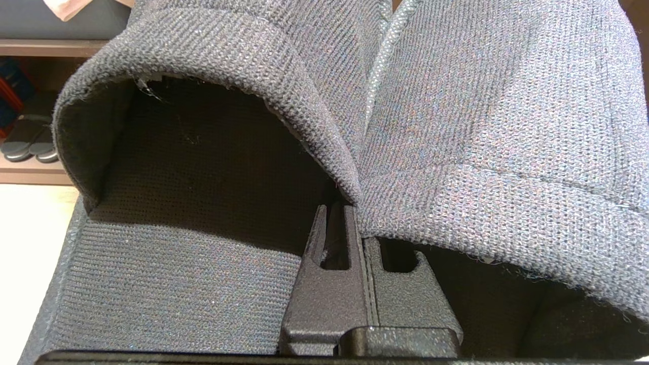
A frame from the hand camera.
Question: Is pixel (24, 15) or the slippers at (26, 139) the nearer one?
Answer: pixel (24, 15)

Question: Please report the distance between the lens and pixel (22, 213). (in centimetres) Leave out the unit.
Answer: 89.2

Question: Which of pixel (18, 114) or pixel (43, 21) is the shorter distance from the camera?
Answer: pixel (43, 21)

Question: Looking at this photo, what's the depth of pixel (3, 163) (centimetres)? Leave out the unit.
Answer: 89.6

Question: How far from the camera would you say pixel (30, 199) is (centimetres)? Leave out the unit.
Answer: 91.5

